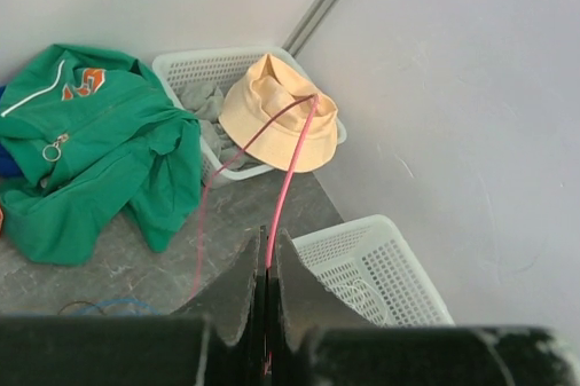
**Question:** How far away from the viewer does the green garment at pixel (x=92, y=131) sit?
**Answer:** 59.1 centimeters

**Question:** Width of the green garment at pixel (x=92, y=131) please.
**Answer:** 24.3 centimeters

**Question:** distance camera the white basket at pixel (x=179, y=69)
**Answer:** 80.5 centimeters

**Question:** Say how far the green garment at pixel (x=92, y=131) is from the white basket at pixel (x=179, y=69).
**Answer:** 26.2 centimeters

